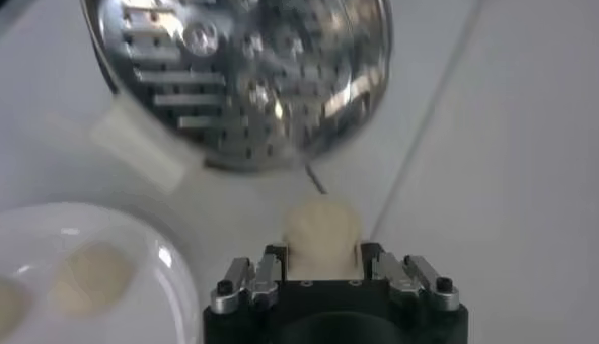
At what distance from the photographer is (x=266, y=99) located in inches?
14.90

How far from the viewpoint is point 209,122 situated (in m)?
0.352

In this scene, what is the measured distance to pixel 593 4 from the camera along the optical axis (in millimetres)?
536

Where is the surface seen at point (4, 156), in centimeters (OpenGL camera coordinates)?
(-34.2, 1.8, -39.6)

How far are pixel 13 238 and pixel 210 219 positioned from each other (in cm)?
21.9

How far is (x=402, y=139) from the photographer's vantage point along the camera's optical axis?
1.986 ft

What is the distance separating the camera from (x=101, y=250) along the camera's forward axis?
1.385 ft

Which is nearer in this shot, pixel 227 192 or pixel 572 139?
pixel 227 192

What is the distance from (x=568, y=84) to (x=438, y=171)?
262mm

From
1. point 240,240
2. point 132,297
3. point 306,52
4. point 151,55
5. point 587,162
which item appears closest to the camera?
point 151,55

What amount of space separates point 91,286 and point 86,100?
9.17 inches

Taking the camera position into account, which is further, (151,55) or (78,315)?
(78,315)

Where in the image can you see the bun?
(322,234)

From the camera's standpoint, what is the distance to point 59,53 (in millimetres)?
422

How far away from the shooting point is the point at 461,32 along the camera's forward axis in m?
0.659

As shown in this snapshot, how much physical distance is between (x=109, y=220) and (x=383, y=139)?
44.1 cm

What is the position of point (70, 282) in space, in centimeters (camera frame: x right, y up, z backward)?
(-27.6, -13.4, -41.1)

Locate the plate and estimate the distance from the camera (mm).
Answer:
[133,224], 426 mm

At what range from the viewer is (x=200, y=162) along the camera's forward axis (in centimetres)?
30.8
